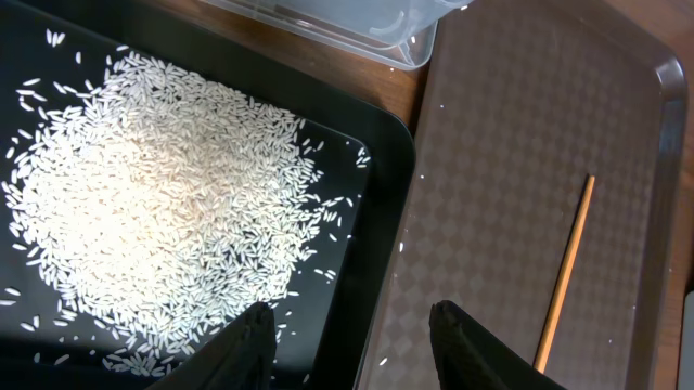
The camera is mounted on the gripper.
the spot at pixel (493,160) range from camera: 28.0 cm
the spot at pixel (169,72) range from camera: 19.7 cm
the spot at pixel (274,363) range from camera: 21.6 cm
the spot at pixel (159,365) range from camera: 19.3 cm
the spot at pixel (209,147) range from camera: 20.3 cm
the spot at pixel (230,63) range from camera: 19.1 cm
